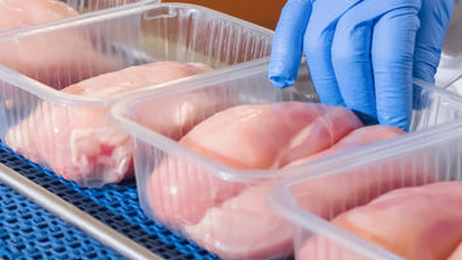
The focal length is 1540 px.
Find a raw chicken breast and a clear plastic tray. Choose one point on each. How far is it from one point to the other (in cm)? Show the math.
Raw chicken breast: pixel (271, 229), depth ≈ 87.1 cm
Clear plastic tray: pixel (231, 181), depth ≈ 87.0 cm
Offset across the image ≈ 3.6 cm
Depth offset = 87.1 - 87.0 = 0.1 cm
Straight-line distance = √(offset across the image² + depth offset²) = √(3.6² + 0.1²) = 3.6 cm
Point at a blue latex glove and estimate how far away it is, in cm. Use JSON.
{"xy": [371, 13], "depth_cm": 98.4}
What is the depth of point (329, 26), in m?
0.992
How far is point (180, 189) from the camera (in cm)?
89.0
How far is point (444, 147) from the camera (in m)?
0.907
